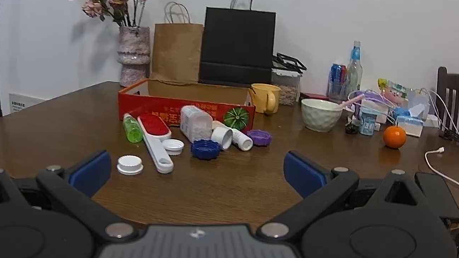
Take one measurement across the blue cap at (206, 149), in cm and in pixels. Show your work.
Actual size ≈ 5.5 cm
Edge pixels: (191, 149), (221, 150)
Size in the image = √((221 − 191)² + (150 − 149)²) = 30 px
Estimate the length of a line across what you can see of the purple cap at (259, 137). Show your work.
Actual size ≈ 4.9 cm
Edge pixels: (249, 137), (272, 138)
Size in the image = √((272 − 249)² + (138 − 137)²) = 23 px
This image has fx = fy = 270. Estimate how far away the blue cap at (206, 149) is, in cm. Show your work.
Depth = focal length × actual size / size in the image = 270 × 5.5 / 30 = 49.5 cm
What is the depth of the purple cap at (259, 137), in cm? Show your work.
Depth = focal length × actual size / size in the image = 270 × 4.9 / 23 = 57.5 cm
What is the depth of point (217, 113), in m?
0.608
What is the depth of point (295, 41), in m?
0.977
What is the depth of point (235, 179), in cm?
40.8
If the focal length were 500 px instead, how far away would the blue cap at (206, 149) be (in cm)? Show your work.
Depth = focal length × actual size / size in the image = 500 × 5.5 / 30 = 91.7 cm
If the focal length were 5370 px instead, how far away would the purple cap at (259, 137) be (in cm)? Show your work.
Depth = focal length × actual size / size in the image = 5370 × 4.9 / 23 = 1144.0 cm
